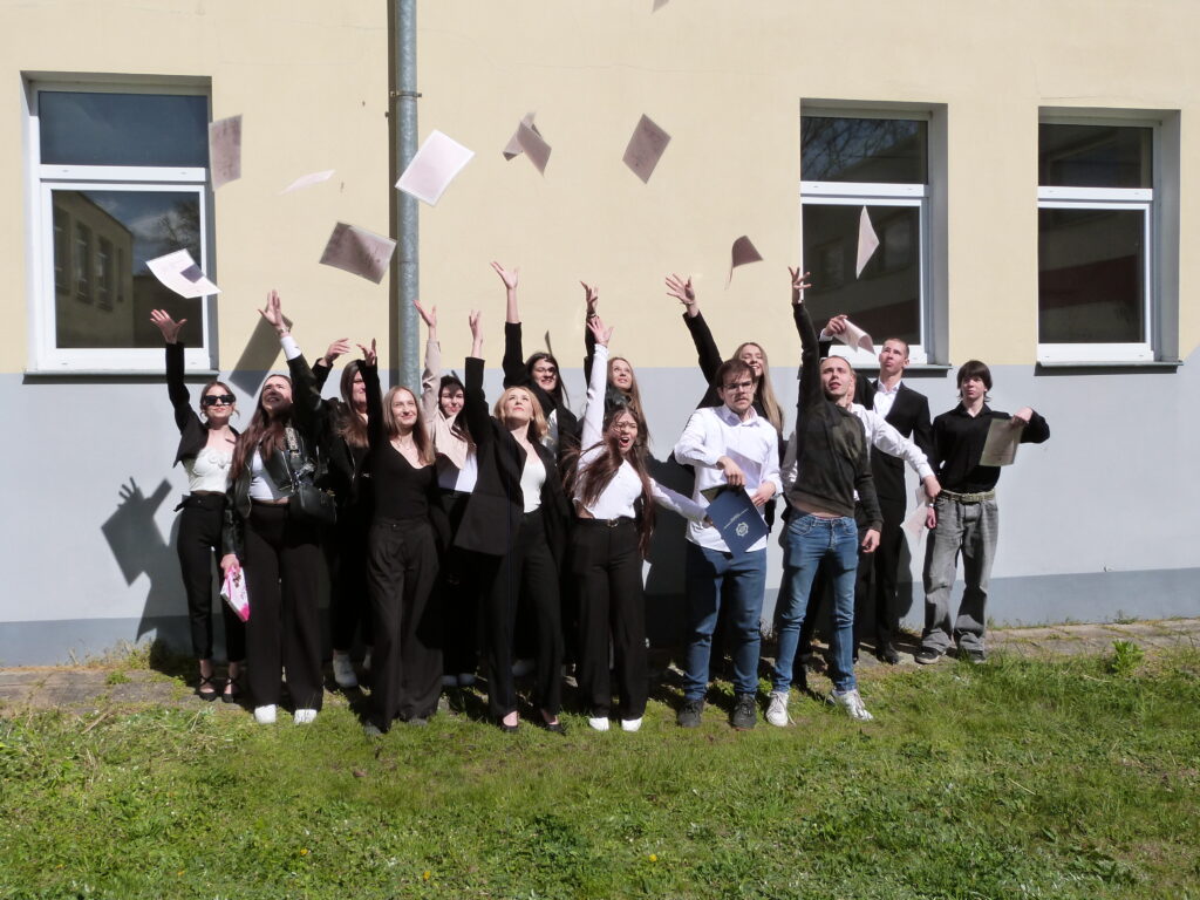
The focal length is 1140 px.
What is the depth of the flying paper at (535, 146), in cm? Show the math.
Edges: (518, 125), (547, 166)
True span parallel to the image plane: about 27.5 cm
Apparent span = sqrt((547 - 518)^2 + (166 - 125)^2) = 50 px
Depth = focal length * true span / apparent span = 1140 * 27.5 / 50 = 627.0 cm
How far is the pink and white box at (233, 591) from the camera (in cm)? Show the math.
Edges: (235, 567), (244, 622)
True span parallel to the image plane: about 28.1 cm
Apparent span = sqrt((244 - 235)^2 + (622 - 567)^2) = 56 px
Depth = focal length * true span / apparent span = 1140 * 28.1 / 56 = 572.0 cm
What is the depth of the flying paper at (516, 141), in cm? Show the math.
Edges: (535, 124), (503, 156)
True span parallel to the image plane: about 24.9 cm
Apparent span = sqrt((535 - 503)^2 + (156 - 124)^2) = 45 px
Depth = focal length * true span / apparent span = 1140 * 24.9 / 45 = 630.8 cm
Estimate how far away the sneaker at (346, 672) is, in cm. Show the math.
Edges: (340, 652), (347, 689)
True span parallel to the image plane: about 21.6 cm
Apparent span = sqrt((347 - 340)^2 + (689 - 652)^2) = 38 px
Depth = focal length * true span / apparent span = 1140 * 21.6 / 38 = 648.0 cm
